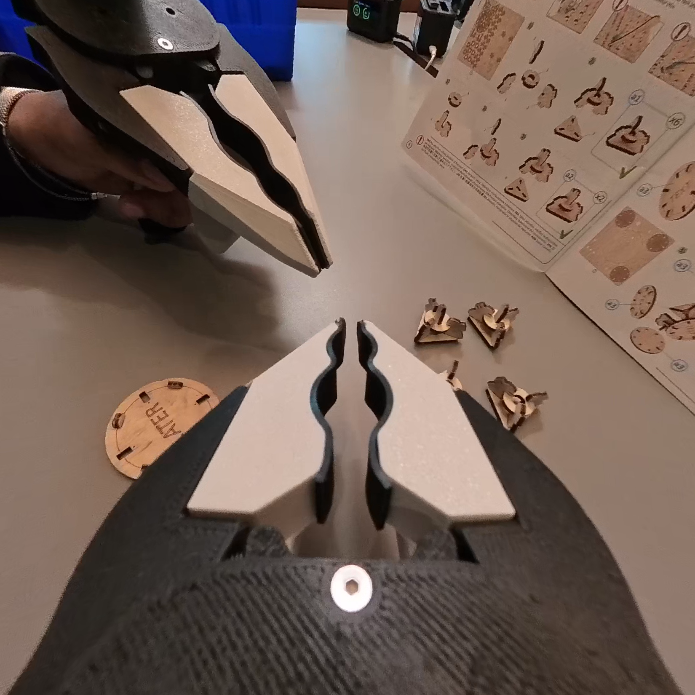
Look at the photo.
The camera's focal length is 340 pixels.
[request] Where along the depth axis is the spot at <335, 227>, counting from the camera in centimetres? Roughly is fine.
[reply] 27 centimetres
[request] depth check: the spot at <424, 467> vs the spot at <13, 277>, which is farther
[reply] the spot at <13, 277>
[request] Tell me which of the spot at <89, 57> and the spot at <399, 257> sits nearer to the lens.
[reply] the spot at <89, 57>
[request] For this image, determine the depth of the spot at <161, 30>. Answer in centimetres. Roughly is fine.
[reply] 15 centimetres
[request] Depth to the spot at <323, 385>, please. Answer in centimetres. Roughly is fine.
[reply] 10 centimetres
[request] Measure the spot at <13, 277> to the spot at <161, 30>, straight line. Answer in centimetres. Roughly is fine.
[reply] 17 centimetres
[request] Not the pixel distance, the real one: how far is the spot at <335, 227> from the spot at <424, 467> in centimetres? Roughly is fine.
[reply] 24 centimetres
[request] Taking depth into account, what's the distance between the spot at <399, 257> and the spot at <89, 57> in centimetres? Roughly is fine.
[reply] 19 centimetres
